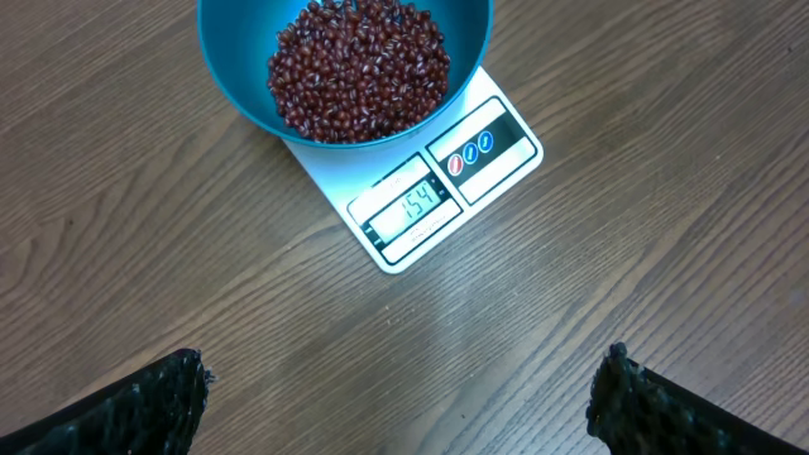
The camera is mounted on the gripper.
### What left-right shift would put the TCP in line with the white scale @ (486, 151)? Use a full sentence.
The arm's lateral step to align the jaws with the white scale @ (486, 151) is 2.4 inches to the right.

### What is the projected distance from the fingertips to the white scale @ (486, 151) along the approach direction? Use a full sentence.
Along the tool axis, the white scale @ (486, 151) sits beyond the tool tip by 9.0 inches.

